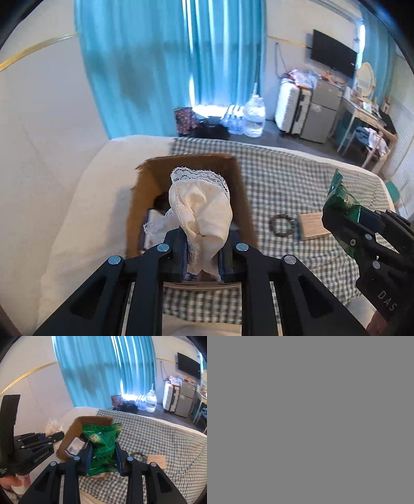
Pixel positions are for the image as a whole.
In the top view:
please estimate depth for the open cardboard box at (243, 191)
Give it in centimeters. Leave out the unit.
30.3
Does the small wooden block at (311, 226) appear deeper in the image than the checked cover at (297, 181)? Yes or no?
No
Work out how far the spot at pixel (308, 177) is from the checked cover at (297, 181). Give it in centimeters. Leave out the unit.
5.7
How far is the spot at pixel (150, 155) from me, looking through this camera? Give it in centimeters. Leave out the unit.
56.6
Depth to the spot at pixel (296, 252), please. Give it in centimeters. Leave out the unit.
32.8
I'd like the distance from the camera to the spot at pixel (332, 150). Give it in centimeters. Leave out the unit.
149.9
